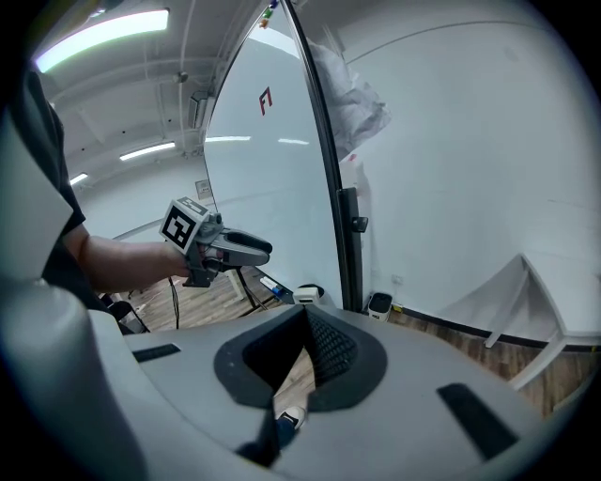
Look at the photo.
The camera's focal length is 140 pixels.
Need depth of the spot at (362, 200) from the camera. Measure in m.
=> Roughly 1.057 m
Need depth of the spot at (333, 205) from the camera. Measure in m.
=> Roughly 0.230 m
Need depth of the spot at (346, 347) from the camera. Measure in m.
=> Roughly 0.065 m
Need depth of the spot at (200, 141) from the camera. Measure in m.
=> Roughly 2.654 m
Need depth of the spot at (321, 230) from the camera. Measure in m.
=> Roughly 0.275 m
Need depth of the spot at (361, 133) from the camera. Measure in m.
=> Roughly 0.182 m
